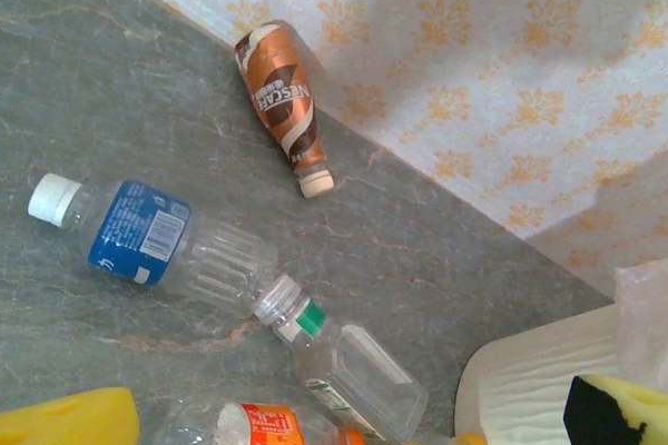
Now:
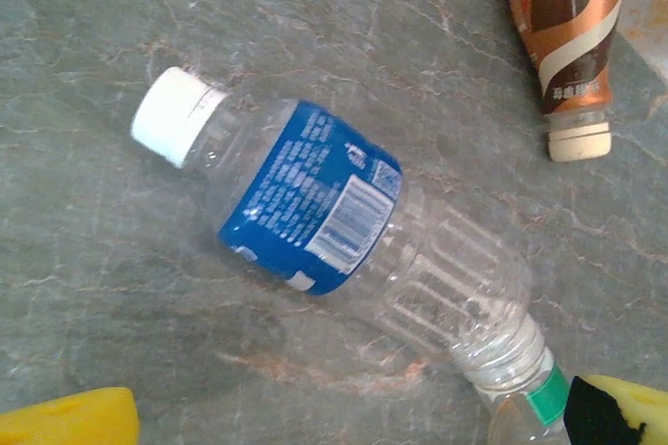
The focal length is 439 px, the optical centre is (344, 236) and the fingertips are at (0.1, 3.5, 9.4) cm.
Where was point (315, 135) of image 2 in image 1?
[135, 194]
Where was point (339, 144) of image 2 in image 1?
[149, 196]
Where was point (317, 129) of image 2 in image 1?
[136, 191]
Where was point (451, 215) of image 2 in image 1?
[222, 225]
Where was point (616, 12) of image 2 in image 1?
[311, 111]
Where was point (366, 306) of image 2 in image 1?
[185, 283]
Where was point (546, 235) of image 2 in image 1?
[312, 242]
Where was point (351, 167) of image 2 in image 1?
[157, 206]
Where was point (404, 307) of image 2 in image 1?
[204, 276]
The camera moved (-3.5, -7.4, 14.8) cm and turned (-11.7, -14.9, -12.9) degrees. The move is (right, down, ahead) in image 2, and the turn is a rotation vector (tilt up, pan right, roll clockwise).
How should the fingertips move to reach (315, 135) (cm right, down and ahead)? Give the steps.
Same point in image 1: (135, 194)
Lens distortion: small
Corrected for the turn = (135, 194) rotated by (11.7, 14.9, 12.9) degrees = (279, 75)
Disparity in y = 75 - 135 = -60 px
Pixels from centre = 75 - 236 = -161 px
Depth = (focal length * move down - pixels from centre * move ahead) / disparity = (439 * (-7.4) - (-161) * 14.8) / (-60) = (-3248.6 - (-2382.8)) / (-60) = -865.8 / (-60) = 14.4 cm
Right of the camera = (x - centre x) * depth / focal length = (315 - 344) * 14.4 / 439 = -1.0 cm
Down from the camera = (y - centre y) * depth / focal length = (135 - 236) * 14.4 / 439 = -3.3 cm
Offset = (right, down, depth) - fingertips = (-1.0, -3.3, 14.4) - (0.1, 3.5, 9.4) = (-1.1, -6.8, 5.0) cm
Between the fingers? no
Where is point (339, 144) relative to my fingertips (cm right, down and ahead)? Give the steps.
Same point in image 1: (149, 196)
Lens distortion: small
Corrected for the turn = (149, 196) rotated by (11.7, 14.9, 12.9) degrees = (291, 80)
Disparity in y = 80 - 144 = -64 px
Pixels from centre = 80 - 236 = -156 px
Depth = (focal length * move down - pixels from centre * move ahead) / disparity = (439 * (-7.4) - (-156) * 14.8) / (-64) = (-3248.6 - (-2308.8)) / (-64) = -939.8 / (-64) = 14.7 cm
Right of the camera = (x - centre x) * depth / focal length = (339 - 344) * 14.7 / 439 = -0.2 cm
Down from the camera = (y - centre y) * depth / focal length = (144 - 236) * 14.7 / 439 = -3.1 cm
Offset = (right, down, depth) - fingertips = (-0.2, -3.1, 14.7) - (0.1, 3.5, 9.4) = (-0.3, -6.6, 5.3) cm
Between the fingers? no
